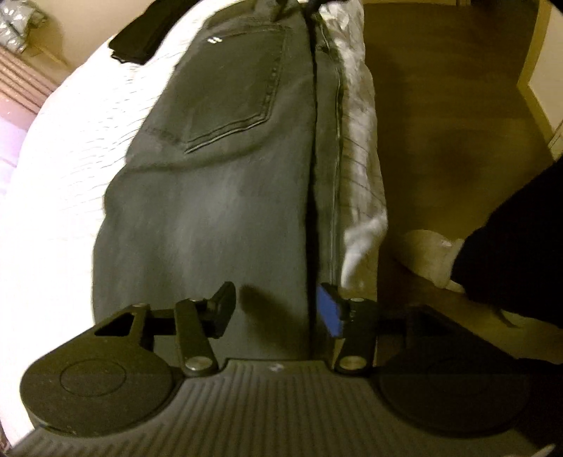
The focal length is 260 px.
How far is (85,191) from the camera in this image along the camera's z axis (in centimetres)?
38.4

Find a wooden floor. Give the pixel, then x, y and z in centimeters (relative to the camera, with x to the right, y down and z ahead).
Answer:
(440, 105), at (58.7, -46.4, 76.1)

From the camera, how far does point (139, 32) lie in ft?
1.371

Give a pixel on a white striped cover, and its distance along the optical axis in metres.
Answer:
(70, 169), 0.449 metres

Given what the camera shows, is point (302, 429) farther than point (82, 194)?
No

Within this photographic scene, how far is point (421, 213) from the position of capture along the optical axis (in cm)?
72.3

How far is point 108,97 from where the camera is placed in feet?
1.527

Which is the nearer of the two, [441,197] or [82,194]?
[82,194]

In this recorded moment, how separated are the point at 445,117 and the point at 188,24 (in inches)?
33.92

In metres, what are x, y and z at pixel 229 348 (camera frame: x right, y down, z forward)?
(-0.032, 0.072, 0.147)

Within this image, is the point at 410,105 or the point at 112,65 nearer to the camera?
the point at 112,65

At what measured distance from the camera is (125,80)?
450mm

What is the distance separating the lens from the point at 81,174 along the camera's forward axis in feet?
1.358

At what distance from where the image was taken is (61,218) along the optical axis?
1.353ft

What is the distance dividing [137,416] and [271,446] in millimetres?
32

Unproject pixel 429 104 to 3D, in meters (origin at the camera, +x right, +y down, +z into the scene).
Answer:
(0.543, -0.465, 0.775)

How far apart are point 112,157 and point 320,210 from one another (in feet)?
1.286

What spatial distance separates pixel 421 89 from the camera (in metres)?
0.796

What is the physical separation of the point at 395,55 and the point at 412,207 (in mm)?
689
